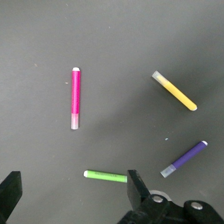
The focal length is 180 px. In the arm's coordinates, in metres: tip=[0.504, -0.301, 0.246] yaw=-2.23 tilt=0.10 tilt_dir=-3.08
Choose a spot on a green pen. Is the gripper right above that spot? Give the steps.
Green pen: at (106, 176)
Where the gripper would land: (74, 124)
Gap right in the picture ≈ 0.070 m
Gap up in the picture ≈ -0.130 m
Picture right, in the arm's axes = (cos(yaw), sin(yaw)) = (cos(-2.23), sin(-2.23)) = (-0.612, -0.790)
Picture up, in the arm's axes = (-sin(yaw), cos(yaw)) = (0.790, -0.612)
Move = gap right × picture right + gap up × picture up = 0.070 × (-0.612, -0.790) + (-0.130) × (0.790, -0.612) = (-0.146, 0.024) m
Target = tip + move = (0.504, -0.301) + (-0.146, 0.024) = (0.358, -0.277) m
Distance to move = √((-0.146)² + 0.024²) = 0.148 m
Lined up (within 0.02 m)? 0.148 ≥ 0.02, so no
